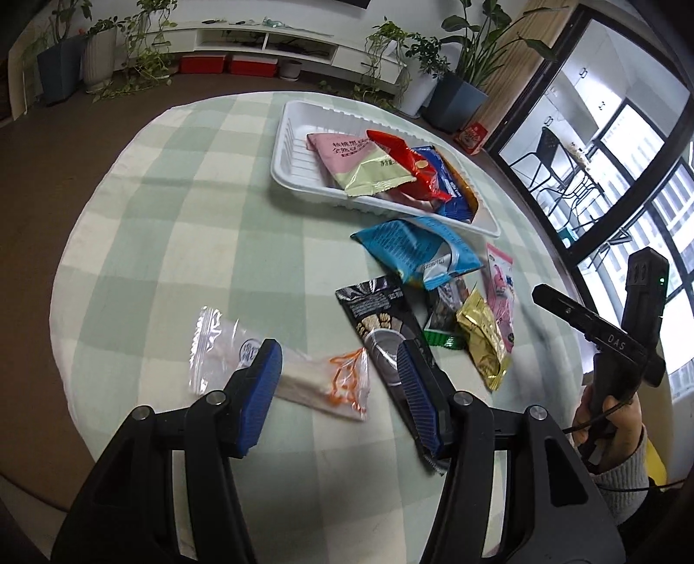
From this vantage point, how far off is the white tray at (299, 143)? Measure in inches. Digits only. 11.5
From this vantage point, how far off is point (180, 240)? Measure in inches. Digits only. 6.8
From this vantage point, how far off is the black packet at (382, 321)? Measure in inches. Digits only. 7.4
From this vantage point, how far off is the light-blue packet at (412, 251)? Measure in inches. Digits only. 8.3
